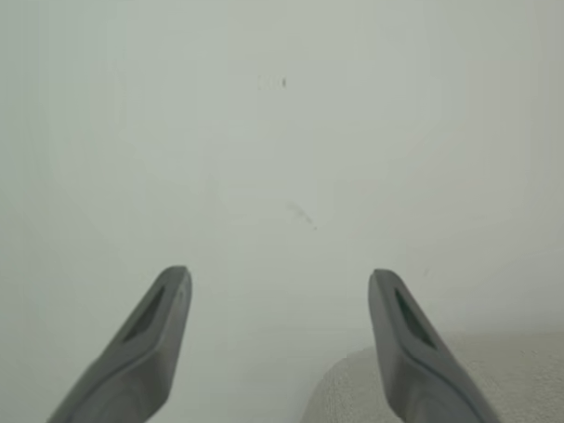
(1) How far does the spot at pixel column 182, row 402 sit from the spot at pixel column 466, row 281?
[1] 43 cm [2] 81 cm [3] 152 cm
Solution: [1] 43 cm
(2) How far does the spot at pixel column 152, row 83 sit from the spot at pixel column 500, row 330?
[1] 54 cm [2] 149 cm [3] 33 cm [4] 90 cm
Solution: [1] 54 cm
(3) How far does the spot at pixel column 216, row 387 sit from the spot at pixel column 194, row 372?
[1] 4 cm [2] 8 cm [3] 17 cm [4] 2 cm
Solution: [1] 4 cm
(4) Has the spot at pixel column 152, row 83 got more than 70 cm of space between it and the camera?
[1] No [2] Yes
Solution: [1] No
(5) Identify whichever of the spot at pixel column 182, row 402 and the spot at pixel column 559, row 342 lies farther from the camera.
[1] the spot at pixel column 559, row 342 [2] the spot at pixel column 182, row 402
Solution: [2] the spot at pixel column 182, row 402
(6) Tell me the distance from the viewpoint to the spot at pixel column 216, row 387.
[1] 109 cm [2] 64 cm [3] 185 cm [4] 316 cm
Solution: [2] 64 cm
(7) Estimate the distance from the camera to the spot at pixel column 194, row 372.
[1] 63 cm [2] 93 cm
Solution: [1] 63 cm
